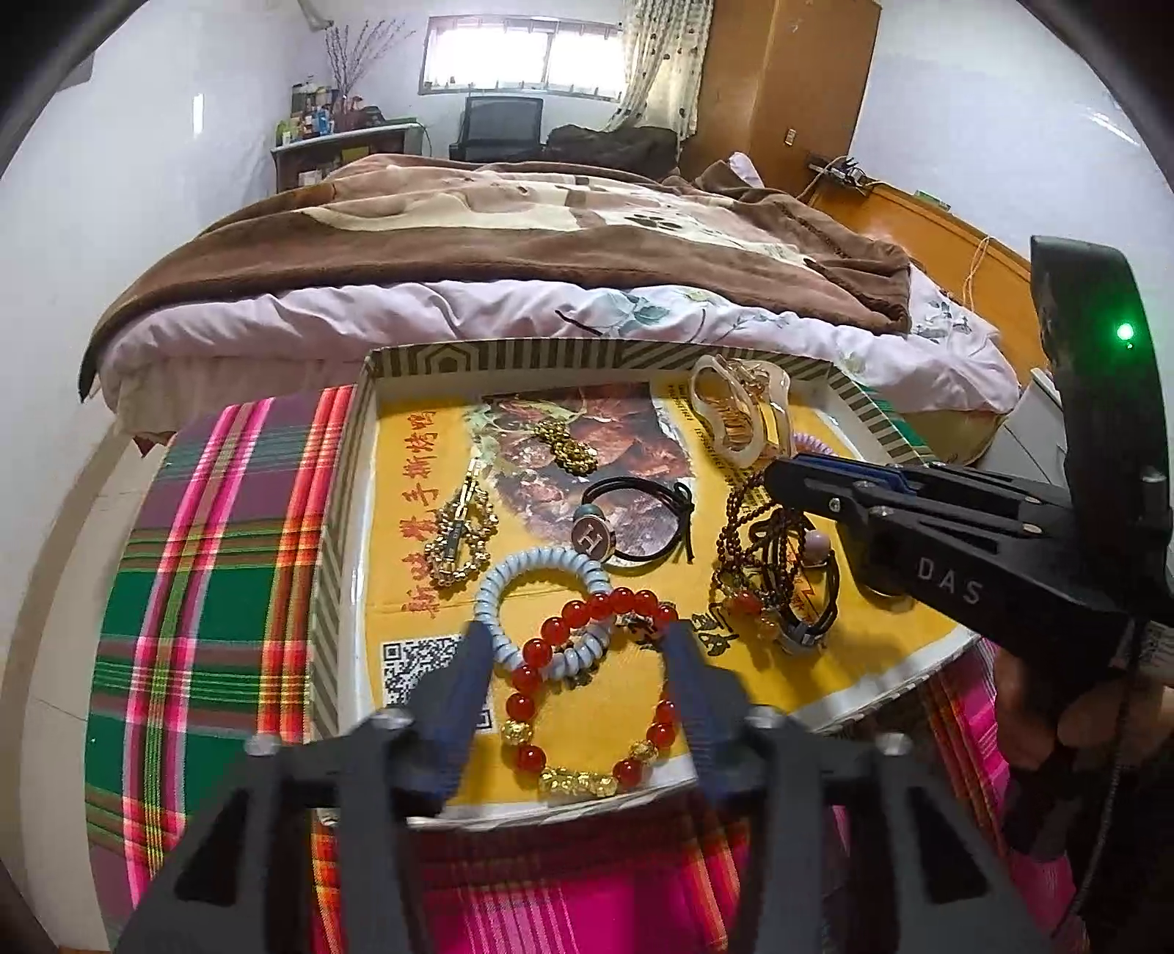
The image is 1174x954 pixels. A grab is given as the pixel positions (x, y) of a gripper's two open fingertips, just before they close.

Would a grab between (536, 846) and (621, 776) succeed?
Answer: No

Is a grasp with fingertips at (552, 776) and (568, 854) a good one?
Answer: Yes

